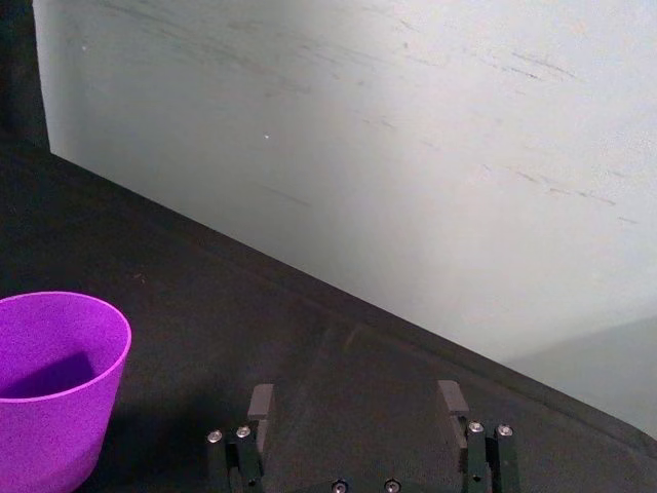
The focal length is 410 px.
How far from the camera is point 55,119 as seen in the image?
84.6 centimetres

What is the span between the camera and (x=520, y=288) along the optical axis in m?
0.66

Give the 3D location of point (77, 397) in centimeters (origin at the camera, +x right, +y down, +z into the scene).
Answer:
(-9.1, 5.5, 14.5)

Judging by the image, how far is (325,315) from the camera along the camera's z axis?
37.9cm

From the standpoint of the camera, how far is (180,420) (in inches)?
10.02

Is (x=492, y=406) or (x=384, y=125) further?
(x=384, y=125)

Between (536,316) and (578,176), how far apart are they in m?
0.24

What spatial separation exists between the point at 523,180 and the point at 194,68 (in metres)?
0.58

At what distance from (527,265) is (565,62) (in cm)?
29.8

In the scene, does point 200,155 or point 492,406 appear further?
point 200,155

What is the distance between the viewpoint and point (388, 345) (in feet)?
1.22

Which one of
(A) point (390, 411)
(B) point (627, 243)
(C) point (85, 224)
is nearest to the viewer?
(A) point (390, 411)

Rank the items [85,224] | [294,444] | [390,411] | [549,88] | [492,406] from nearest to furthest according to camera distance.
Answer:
[294,444], [390,411], [492,406], [85,224], [549,88]

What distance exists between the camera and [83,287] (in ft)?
1.05

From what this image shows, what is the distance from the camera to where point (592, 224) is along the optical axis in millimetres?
593

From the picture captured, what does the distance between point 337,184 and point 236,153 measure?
19.7 centimetres

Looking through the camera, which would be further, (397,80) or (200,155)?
(200,155)

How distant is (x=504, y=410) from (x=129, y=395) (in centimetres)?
29.4

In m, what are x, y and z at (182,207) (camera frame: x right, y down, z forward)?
(-0.296, -0.079, 0.821)

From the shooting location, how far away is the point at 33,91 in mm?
712

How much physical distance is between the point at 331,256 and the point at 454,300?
0.23 metres

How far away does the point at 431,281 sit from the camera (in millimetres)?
709

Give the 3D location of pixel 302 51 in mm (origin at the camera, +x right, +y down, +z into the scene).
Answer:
(-40, -310, 640)
